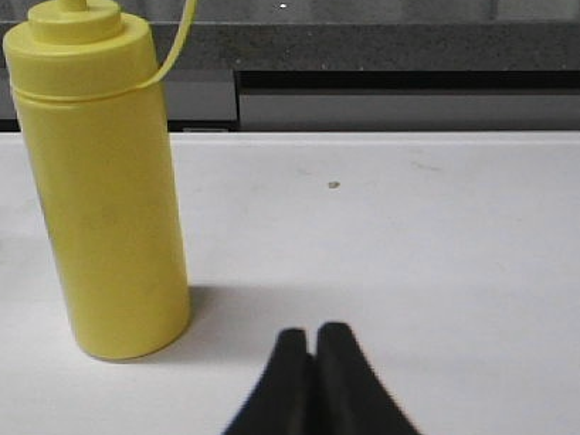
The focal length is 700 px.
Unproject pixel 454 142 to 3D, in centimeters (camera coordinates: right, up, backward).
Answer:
(13.5, 6.2, -56.7)

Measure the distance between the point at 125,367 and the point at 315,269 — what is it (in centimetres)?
12.6

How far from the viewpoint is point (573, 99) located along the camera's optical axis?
0.571 metres

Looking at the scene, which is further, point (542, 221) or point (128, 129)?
point (542, 221)

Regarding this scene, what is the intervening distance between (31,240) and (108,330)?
14.2 centimetres

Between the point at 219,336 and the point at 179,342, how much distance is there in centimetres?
2.1

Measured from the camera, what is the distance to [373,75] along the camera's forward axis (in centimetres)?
58.8

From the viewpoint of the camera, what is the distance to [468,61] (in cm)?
54.3

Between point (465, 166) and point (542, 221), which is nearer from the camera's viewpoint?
point (542, 221)

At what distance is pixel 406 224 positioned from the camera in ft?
1.526

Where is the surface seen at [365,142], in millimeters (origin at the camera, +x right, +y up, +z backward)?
(62, 62, -573)

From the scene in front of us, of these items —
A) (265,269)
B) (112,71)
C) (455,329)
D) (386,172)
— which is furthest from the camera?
(386,172)

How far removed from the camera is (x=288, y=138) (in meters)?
0.583

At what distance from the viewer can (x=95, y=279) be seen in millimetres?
333

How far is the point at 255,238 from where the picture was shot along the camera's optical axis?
45.7 centimetres

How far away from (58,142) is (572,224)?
12.91 inches

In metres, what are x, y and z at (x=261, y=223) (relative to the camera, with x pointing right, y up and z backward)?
(-0.019, -0.004, -0.474)

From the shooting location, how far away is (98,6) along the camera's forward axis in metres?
0.298

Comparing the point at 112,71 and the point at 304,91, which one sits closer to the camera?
the point at 112,71

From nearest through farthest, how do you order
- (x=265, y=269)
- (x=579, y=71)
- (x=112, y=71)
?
(x=112, y=71) → (x=265, y=269) → (x=579, y=71)

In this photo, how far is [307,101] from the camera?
1.929 ft

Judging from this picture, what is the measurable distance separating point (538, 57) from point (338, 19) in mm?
159

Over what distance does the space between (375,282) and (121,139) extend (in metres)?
0.181
